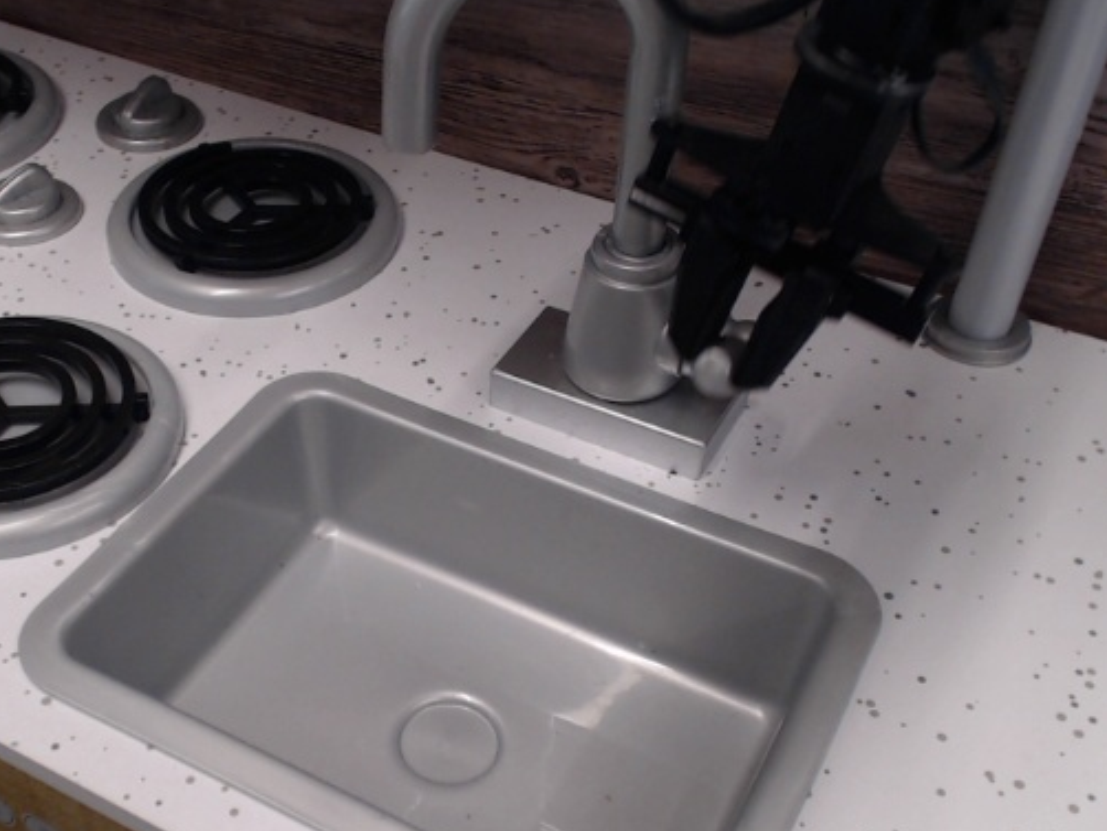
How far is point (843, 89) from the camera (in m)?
0.363
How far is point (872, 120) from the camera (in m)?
0.372
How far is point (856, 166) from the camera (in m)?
0.382
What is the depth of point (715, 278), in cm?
42.2
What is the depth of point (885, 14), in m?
0.354
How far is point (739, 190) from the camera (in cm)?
42.1
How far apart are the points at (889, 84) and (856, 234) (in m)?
0.046
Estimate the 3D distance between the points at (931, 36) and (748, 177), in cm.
6.5
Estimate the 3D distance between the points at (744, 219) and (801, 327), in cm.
4.0
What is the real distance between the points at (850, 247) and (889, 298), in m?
0.020
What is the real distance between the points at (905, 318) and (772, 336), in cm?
4.0
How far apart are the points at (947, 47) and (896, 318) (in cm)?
8.1
